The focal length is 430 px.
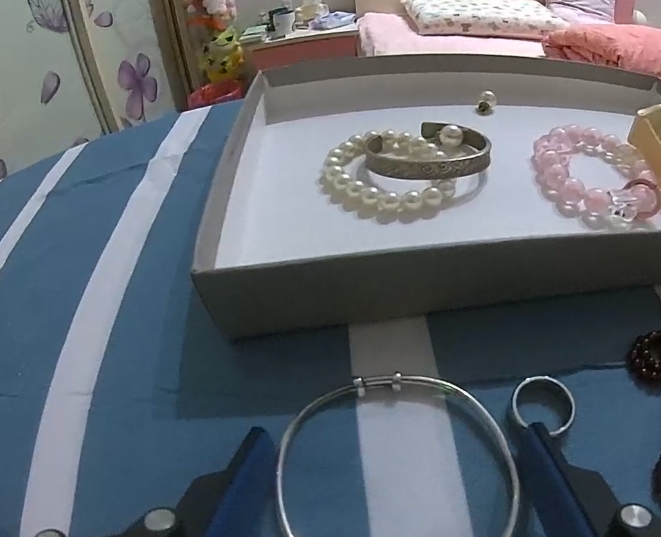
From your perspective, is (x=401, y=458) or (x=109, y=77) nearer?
(x=401, y=458)

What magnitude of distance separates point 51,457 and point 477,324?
17.1cm

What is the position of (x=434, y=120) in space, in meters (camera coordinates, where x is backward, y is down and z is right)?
(-0.262, -0.099, 0.064)

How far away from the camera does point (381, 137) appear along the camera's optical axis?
234 mm

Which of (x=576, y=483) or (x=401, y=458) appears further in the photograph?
(x=401, y=458)

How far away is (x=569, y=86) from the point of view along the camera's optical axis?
274 mm

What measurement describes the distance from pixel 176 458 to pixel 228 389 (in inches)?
1.19

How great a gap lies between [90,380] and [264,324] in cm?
8.0

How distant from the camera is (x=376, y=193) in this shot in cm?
19.2

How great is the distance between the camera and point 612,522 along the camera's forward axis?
0.058 metres

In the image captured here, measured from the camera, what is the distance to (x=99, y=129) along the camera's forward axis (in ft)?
4.130

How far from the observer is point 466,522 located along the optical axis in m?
0.096

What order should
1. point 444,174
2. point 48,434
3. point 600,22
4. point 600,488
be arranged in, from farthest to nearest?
point 600,22 > point 444,174 > point 48,434 > point 600,488

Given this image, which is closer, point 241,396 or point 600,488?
point 600,488

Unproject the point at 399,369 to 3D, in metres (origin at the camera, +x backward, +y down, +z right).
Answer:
(-0.135, 0.033, 0.022)

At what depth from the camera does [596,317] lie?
13.8cm

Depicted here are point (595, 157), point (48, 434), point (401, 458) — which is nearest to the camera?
point (401, 458)

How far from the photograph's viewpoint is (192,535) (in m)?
0.068

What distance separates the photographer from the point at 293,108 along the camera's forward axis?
0.285 m

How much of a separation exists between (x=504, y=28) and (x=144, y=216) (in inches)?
67.71

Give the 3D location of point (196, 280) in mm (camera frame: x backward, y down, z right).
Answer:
(-131, 3, -43)

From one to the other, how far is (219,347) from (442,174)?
12.6 centimetres

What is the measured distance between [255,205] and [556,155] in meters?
0.161
